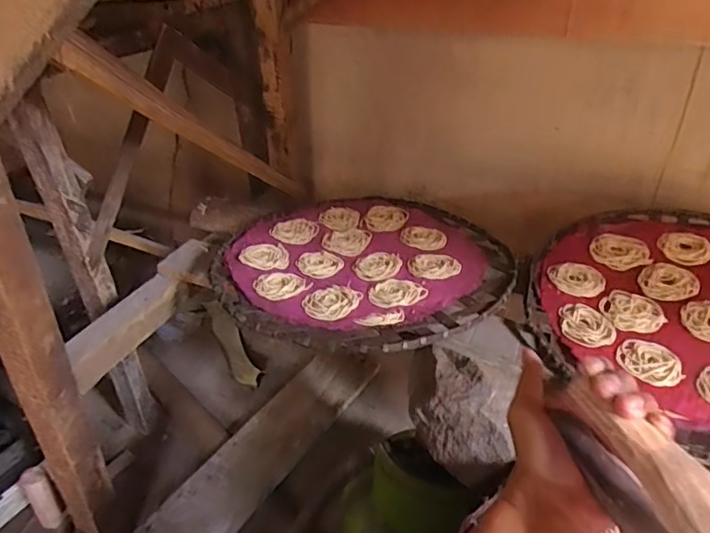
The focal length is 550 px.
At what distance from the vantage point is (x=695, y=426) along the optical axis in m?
0.609

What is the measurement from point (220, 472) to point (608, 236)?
28.80 inches

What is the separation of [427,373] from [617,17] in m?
0.600

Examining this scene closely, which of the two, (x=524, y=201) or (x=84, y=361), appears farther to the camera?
(x=524, y=201)

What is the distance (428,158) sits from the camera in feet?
3.713

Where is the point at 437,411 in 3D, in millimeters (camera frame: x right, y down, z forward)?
(90, 158, 605)

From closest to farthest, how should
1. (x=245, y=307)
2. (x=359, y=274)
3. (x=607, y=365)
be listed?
(x=607, y=365), (x=245, y=307), (x=359, y=274)

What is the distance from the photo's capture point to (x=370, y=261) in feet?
2.592

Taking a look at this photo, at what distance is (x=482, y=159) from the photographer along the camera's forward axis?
1058 mm

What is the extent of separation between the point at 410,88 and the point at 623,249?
49.7cm

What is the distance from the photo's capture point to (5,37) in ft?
1.298

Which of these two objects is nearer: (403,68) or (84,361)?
(84,361)

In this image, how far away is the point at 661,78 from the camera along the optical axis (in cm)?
89.3

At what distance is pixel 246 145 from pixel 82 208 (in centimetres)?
47.7

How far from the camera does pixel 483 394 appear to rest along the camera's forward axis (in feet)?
1.893

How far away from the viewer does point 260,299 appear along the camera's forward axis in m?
0.701

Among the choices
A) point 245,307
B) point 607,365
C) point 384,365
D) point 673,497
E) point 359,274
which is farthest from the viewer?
point 384,365

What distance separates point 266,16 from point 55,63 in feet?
1.673

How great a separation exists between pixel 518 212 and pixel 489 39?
0.333 metres

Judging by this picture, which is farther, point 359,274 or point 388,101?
point 388,101

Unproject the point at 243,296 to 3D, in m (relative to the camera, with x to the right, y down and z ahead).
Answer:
(-0.144, 0.039, 0.713)

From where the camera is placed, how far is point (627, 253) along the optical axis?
800 mm

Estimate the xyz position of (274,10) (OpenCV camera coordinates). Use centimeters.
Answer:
(-13.7, -43.4, 93.9)
